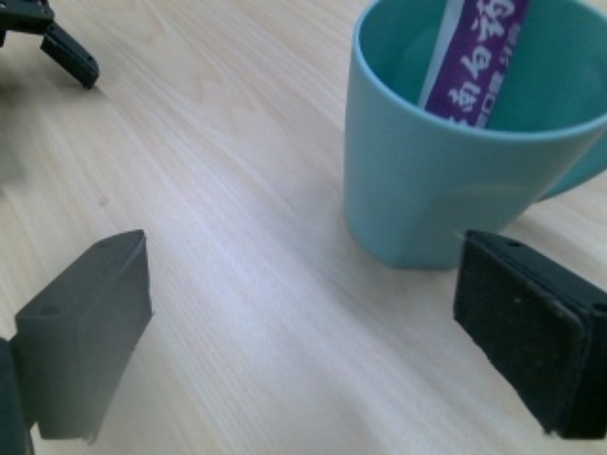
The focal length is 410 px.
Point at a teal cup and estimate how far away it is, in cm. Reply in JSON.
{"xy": [444, 177], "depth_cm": 13.0}
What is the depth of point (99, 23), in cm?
33.0
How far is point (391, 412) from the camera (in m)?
0.170
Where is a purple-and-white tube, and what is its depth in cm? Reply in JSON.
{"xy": [480, 25], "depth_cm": 13.3}
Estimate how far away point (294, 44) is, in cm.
30.0
